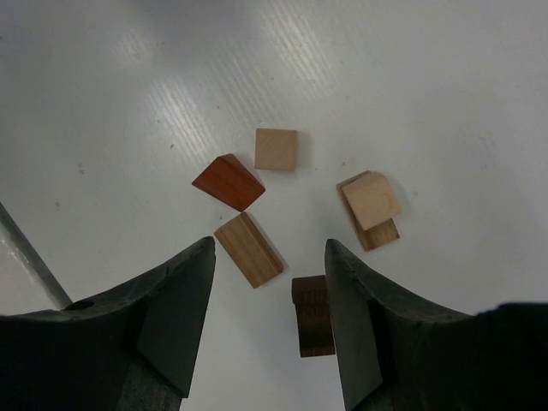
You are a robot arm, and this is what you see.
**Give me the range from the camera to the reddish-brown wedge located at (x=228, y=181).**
25.8 centimeters

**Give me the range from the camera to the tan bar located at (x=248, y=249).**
27.8 centimeters

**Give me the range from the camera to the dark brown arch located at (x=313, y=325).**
29.0 centimeters

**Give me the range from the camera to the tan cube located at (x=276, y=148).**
24.5 centimeters

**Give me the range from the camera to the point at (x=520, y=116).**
25.9 centimeters

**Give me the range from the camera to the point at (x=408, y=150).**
26.9 centimeters

